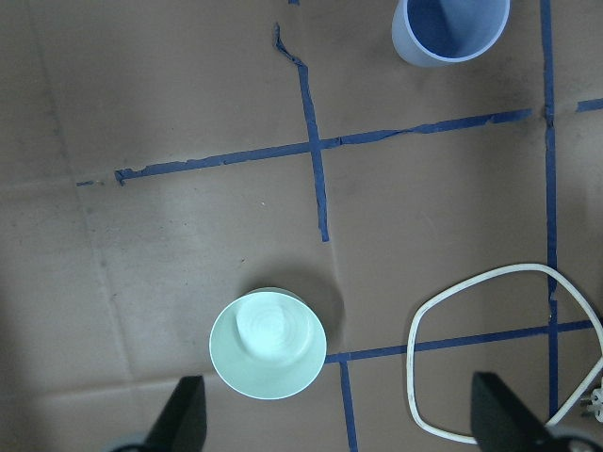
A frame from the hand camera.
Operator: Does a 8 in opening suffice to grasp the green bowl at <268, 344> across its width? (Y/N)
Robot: Y
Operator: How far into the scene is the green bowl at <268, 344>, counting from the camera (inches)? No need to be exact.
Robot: It's about 19 in away.
